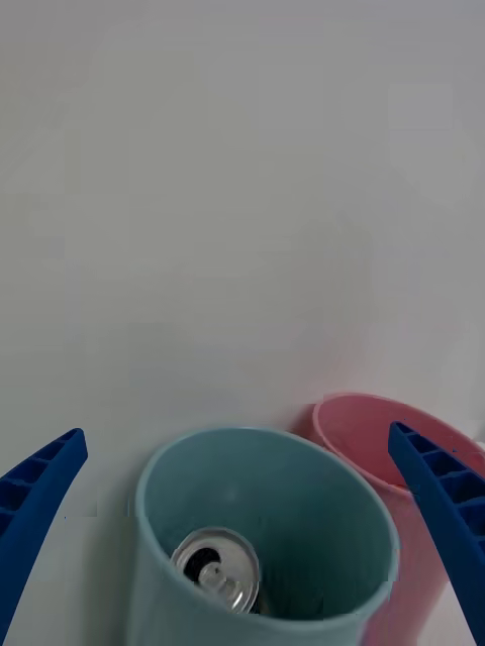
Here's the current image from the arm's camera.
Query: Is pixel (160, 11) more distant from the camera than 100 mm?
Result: Yes.
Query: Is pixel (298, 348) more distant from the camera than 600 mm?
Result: No.
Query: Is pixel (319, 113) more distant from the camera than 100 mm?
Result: Yes.
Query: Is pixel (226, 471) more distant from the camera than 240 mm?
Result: Yes.
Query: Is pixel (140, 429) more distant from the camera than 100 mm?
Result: Yes.
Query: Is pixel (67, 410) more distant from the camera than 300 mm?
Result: No.
